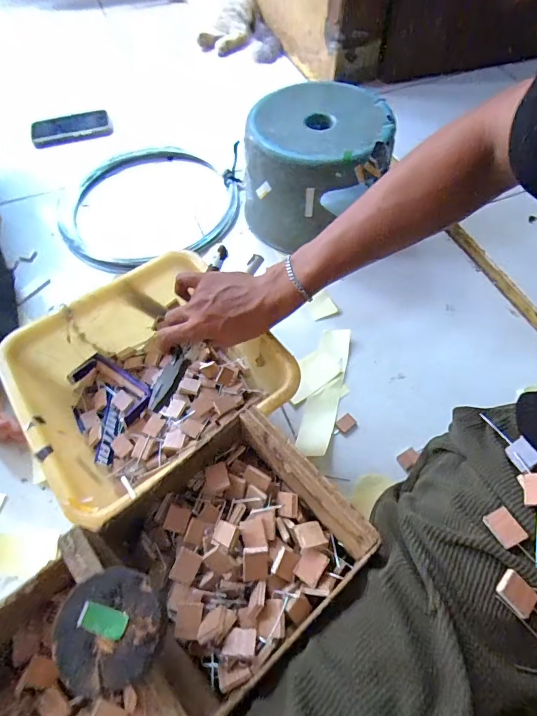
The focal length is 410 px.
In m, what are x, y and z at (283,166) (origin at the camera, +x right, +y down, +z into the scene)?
(0.021, -0.269, 0.580)

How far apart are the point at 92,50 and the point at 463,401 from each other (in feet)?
4.355

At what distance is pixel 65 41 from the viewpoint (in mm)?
1115

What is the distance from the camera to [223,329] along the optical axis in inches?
17.34

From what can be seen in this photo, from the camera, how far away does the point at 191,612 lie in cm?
32.1

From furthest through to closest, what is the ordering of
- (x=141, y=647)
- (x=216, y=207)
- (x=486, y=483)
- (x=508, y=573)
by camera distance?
(x=216, y=207)
(x=486, y=483)
(x=508, y=573)
(x=141, y=647)

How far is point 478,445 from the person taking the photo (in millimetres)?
371

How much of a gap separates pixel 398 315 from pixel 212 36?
0.869 meters

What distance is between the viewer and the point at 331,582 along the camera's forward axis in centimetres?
32.2

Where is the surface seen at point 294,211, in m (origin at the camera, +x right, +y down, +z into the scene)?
(0.040, -0.224, 0.628)

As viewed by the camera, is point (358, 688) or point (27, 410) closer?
point (358, 688)

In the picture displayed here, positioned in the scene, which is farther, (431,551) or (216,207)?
(216,207)

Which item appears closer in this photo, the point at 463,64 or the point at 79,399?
the point at 79,399

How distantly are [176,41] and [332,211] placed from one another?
93.4cm

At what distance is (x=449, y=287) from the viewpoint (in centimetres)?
64.9

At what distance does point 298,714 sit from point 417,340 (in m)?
0.479

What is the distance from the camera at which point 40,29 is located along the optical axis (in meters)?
1.080

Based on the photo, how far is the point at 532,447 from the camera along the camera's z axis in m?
0.340

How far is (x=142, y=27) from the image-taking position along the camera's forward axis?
1137 mm

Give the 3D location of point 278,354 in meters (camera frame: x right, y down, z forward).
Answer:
(0.011, -0.004, 0.460)

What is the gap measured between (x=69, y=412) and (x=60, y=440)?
74 millimetres

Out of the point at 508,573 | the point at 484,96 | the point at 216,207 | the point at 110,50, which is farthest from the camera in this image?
the point at 110,50

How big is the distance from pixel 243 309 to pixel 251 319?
0.013 metres
